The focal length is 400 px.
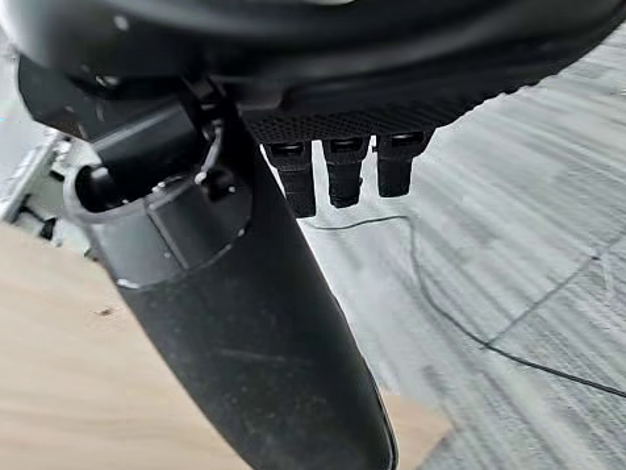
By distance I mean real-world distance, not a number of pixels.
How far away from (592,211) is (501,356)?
29.4 cm

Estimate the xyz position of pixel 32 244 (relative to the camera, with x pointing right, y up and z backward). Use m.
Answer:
(-0.201, -0.007, -0.275)

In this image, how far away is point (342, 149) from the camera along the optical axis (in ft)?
0.427

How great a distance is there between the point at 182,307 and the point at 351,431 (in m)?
0.046

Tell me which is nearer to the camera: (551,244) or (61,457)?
(61,457)

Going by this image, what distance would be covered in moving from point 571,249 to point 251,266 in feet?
2.541

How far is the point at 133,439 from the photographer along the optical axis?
0.356 meters

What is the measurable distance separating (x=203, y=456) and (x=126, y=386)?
0.126m

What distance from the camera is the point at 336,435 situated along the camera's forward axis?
82mm

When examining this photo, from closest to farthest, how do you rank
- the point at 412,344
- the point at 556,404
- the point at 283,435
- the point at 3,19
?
the point at 3,19
the point at 283,435
the point at 556,404
the point at 412,344

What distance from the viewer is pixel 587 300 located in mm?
637

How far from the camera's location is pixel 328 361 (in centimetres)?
7.7

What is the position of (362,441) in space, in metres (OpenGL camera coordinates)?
(0.010, -0.045, -0.086)

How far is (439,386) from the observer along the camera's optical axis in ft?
2.348

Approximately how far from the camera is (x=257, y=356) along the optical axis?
0.069 m

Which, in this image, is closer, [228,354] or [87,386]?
[228,354]

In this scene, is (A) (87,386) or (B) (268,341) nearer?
(B) (268,341)

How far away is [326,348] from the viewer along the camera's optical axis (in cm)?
7.6

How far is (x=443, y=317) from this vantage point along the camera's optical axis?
78.5 centimetres

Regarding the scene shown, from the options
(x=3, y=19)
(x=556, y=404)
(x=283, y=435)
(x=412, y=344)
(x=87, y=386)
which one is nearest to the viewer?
(x=3, y=19)

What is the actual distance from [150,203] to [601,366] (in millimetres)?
704

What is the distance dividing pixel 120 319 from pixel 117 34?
312 millimetres

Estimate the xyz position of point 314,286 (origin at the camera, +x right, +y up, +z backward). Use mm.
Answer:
(0, -10, -75)
